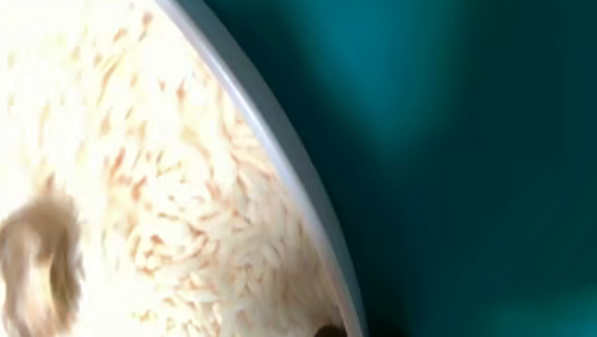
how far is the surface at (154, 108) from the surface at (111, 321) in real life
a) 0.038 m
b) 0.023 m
a) 0.038 m

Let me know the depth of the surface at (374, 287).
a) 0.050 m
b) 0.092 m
b) 0.092 m

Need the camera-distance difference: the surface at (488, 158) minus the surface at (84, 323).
-0.029 m.

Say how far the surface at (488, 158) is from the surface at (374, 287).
0.028 m.

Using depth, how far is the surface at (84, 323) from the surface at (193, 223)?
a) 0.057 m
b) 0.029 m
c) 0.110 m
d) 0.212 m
b) 0.029 m

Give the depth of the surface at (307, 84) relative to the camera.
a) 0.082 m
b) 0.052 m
a) 0.082 m

